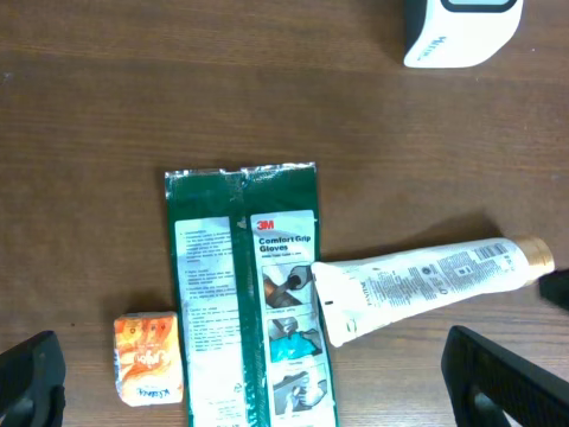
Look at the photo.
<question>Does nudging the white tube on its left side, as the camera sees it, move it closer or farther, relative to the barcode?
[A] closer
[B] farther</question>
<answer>[A]</answer>
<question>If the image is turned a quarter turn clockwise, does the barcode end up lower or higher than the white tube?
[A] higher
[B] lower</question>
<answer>[B]</answer>
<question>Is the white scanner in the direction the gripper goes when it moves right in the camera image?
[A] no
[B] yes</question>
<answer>[B]</answer>
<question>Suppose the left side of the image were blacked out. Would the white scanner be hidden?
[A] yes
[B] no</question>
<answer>[B]</answer>
